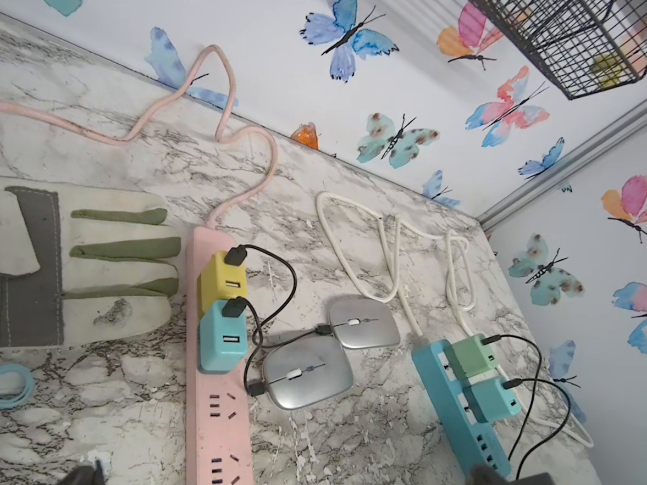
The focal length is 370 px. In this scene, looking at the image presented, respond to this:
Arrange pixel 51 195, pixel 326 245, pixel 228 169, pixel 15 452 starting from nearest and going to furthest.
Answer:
pixel 15 452, pixel 51 195, pixel 228 169, pixel 326 245

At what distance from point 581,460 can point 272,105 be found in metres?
0.717

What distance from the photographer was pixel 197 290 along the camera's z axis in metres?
0.303

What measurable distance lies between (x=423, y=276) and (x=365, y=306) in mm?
193

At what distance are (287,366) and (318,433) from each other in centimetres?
6.8

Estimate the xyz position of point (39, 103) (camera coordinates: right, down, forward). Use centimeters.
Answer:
(-27.4, -12.5, 33.3)

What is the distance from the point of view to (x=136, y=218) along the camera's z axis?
326 millimetres

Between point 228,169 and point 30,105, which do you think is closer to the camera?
point 30,105

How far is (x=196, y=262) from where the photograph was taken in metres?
0.322

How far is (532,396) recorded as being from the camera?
633 millimetres

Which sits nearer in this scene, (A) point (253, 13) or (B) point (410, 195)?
(A) point (253, 13)

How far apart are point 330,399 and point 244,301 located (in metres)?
0.176

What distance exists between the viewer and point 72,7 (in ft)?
1.290

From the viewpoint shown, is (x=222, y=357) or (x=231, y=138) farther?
(x=231, y=138)

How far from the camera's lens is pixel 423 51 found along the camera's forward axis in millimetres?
566

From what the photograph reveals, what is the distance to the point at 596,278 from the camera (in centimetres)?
77.6

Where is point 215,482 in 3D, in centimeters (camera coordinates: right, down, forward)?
(-7.6, 15.8, 24.0)

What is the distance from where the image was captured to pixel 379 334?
1.463ft

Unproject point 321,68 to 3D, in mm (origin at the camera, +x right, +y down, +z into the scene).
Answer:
(-7, -225, 540)

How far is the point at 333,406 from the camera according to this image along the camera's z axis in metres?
0.371

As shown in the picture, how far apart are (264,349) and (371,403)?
14.0cm

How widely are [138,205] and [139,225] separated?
0.029 m

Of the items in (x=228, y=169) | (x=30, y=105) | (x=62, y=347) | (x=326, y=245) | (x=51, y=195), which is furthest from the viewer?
(x=326, y=245)
